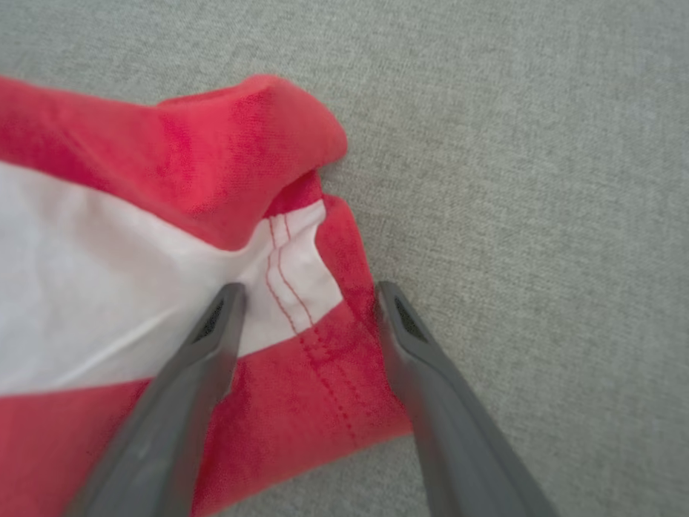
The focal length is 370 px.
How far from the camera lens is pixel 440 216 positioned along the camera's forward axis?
0.108m

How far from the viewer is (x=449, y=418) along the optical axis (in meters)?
0.069

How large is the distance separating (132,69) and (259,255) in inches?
3.45

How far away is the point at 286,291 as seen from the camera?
0.099m

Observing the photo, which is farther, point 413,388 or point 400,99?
point 400,99

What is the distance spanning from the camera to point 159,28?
128mm

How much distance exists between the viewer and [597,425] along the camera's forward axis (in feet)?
0.312

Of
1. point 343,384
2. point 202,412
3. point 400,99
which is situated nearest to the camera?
point 202,412

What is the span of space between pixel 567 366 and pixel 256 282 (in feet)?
0.282

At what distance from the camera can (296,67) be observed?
0.122 m

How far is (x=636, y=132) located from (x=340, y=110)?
9.4 centimetres

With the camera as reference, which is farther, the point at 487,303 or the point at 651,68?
the point at 651,68

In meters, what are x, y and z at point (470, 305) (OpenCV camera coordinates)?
(0.034, 0.013, 0.102)

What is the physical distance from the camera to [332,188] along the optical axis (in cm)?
11.0

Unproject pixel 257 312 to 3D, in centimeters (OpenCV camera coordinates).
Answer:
(-2.4, 1.5, 9.9)

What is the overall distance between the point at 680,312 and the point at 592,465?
0.048 metres

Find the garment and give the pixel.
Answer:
[33, 248]

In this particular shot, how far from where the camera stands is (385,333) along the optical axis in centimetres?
9.0
